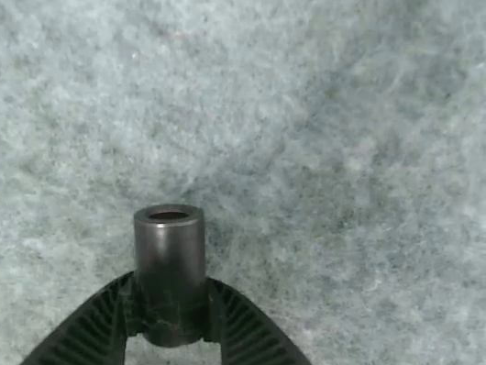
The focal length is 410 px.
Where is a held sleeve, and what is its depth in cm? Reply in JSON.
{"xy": [170, 266], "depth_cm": 10.5}
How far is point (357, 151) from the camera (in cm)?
12.4
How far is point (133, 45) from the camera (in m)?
0.115
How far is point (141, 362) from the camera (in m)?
0.133
